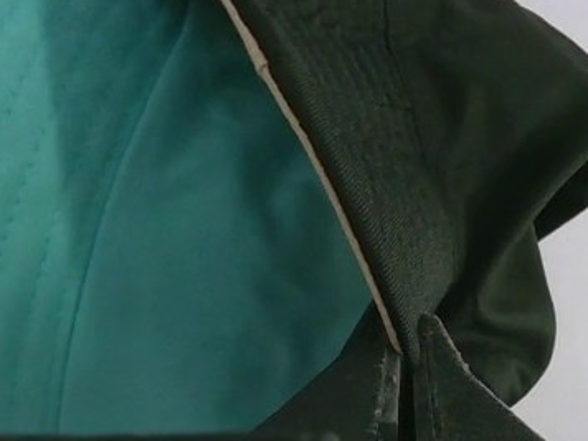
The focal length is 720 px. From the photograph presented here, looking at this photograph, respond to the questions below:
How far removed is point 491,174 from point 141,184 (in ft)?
0.295

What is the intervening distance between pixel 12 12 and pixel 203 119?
0.050 m

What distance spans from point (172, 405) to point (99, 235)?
1.77 inches

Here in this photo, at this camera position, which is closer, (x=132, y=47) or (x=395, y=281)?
(x=395, y=281)

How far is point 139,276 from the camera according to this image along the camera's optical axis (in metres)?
0.183

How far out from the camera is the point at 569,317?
2.619ft

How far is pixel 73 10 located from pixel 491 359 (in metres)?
0.133

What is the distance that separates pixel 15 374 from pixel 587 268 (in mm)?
748

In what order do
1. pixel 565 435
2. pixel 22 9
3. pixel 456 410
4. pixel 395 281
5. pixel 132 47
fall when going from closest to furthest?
pixel 456 410 → pixel 395 281 → pixel 22 9 → pixel 132 47 → pixel 565 435

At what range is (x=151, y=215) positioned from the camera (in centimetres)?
18.5

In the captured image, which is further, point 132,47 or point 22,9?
point 132,47

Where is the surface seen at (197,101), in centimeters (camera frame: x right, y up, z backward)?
(-2.4, 3.0, -18.9)

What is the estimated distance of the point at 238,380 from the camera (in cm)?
18.3

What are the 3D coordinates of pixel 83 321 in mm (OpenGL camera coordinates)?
(-49, -24, -180)

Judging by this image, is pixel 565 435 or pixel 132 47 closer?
pixel 132 47

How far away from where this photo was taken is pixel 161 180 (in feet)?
0.611

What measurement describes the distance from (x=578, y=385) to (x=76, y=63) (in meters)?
0.768

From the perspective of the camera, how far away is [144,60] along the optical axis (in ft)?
0.598

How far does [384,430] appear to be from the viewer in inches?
3.27

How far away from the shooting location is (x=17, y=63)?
0.525 feet

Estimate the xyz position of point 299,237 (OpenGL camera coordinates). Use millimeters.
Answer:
(2, -4, -187)

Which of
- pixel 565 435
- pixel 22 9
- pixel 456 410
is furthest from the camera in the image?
pixel 565 435

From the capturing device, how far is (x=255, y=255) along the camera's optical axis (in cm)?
18.7
